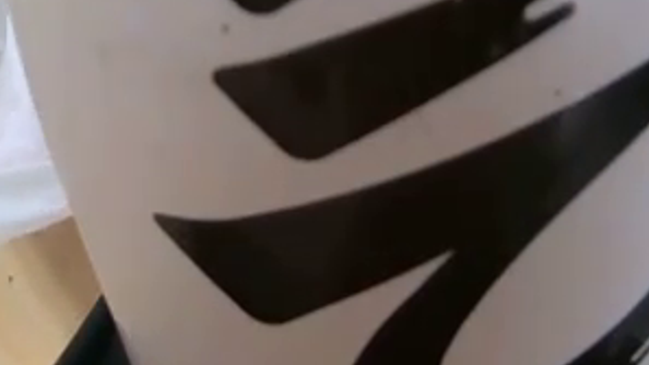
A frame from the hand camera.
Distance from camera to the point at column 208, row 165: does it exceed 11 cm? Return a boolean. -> False
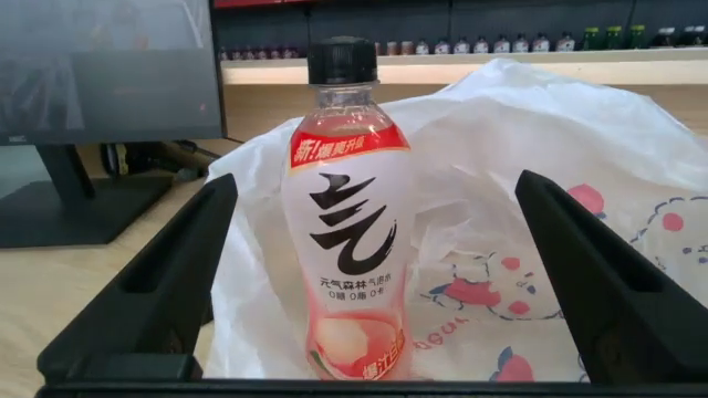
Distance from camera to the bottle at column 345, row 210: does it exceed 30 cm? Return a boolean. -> False
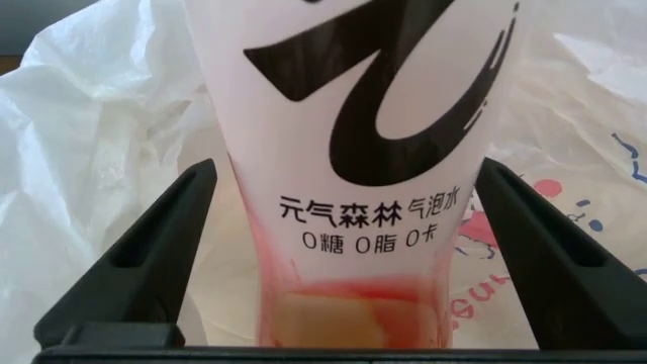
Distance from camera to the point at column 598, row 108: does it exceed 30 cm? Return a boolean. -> False
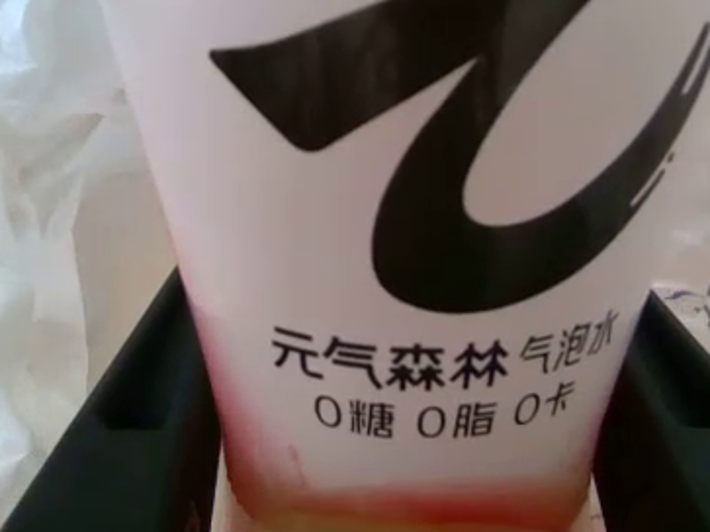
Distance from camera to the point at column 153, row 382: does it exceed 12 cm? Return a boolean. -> False
